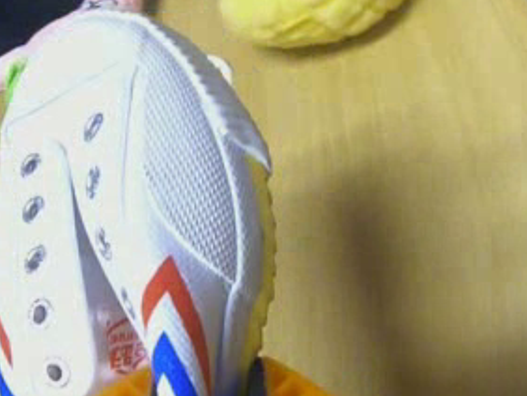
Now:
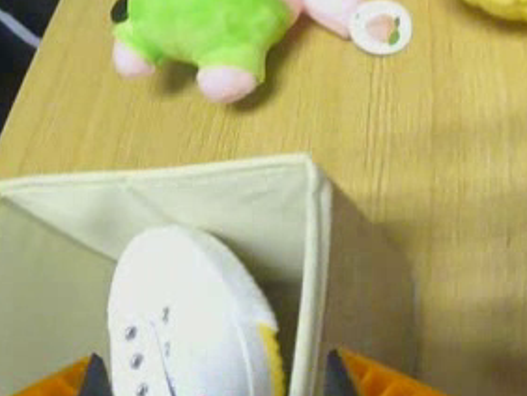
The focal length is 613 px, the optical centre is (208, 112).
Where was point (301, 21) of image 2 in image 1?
hidden
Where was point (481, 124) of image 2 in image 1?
[283, 146]
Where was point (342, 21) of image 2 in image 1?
hidden
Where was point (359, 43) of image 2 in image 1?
hidden
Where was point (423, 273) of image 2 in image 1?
hidden
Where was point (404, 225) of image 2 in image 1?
hidden
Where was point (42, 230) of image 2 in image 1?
out of view
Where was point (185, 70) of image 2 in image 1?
hidden
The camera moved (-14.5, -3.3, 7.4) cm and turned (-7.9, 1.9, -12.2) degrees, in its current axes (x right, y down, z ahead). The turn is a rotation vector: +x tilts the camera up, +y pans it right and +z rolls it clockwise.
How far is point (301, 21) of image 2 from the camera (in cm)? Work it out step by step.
Match in image 1: hidden, so can't triangulate
Depth by eye ≈ 53.9 cm
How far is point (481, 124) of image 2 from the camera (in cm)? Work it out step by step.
Match in image 1: (283, 146)
Lens distortion: too large to triangulate
Depth by eye ≈ 39.1 cm
